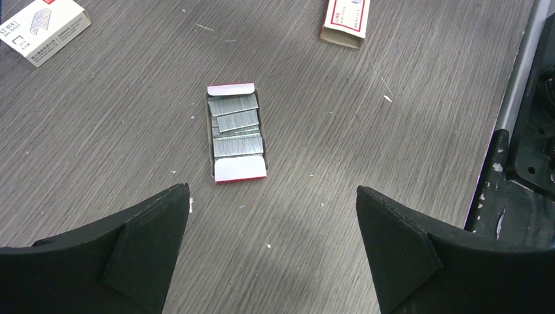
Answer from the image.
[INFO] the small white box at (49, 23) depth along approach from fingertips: 13.0 cm.
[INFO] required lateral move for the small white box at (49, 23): Left.
